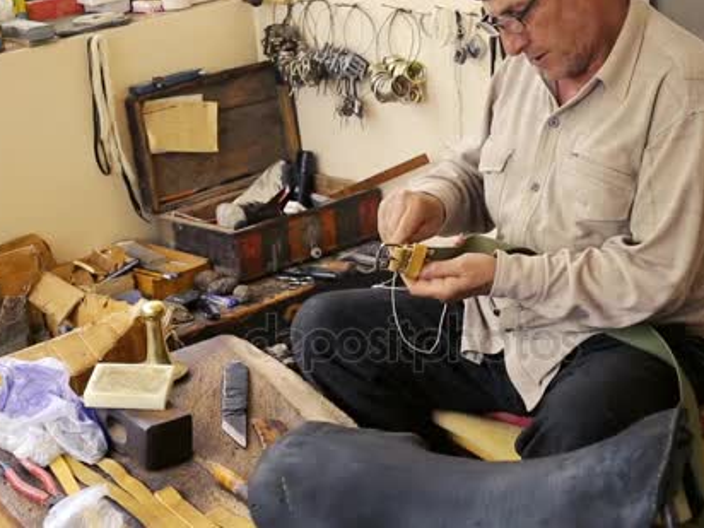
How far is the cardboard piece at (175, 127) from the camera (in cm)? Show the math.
Opposite edges: (143, 122), (219, 122)
Physical size across the view ≈ 22.2 cm
Size in the image = 219 - 143 = 76 px
Focal length ≈ 1200 px
Depth = focal length × physical size / size in the image = 1200 × 22.2 / 76 = 350.5 cm
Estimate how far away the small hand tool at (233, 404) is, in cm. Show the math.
Opposite edges: (238, 361), (235, 443)
Physical size across the view ≈ 14.1 cm
Size in the image = √((238 - 235)² + (443 - 361)²) = 82 px
Depth = focal length × physical size / size in the image = 1200 × 14.1 / 82 = 206.3 cm
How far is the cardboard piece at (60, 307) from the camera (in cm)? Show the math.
Opposite edges: (78, 287), (51, 332)
Physical size across the view ≈ 13.5 cm
Size in the image = √((78 - 51)² + (332 - 287)²) = 52 px
Depth = focal length × physical size / size in the image = 1200 × 13.5 / 52 = 311.5 cm
